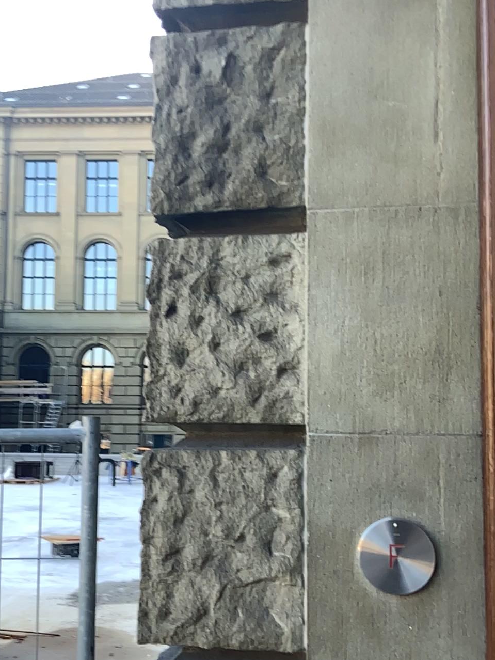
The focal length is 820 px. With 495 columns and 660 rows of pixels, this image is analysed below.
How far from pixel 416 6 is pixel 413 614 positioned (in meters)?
1.34

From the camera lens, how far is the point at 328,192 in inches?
73.8

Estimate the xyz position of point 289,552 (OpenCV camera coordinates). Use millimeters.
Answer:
(94, 502, 1839)

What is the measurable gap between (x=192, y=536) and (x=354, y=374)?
20.8 inches

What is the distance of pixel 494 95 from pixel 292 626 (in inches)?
47.9

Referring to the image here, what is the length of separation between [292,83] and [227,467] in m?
0.92

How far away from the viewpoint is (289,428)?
189 cm

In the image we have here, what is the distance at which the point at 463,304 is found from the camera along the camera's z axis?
1.80 m

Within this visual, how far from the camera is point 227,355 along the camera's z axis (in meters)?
1.92

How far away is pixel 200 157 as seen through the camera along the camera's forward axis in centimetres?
200

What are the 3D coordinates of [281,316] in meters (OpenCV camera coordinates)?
(0.08, -0.03, 1.91)

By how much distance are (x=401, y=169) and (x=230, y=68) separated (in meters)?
0.50

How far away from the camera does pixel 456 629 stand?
1713 millimetres

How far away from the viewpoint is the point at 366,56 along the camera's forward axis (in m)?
1.89

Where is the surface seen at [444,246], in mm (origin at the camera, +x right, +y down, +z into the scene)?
(432, -183, 1822)

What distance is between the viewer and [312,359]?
1.83 m

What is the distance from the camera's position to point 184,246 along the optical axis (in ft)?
6.50
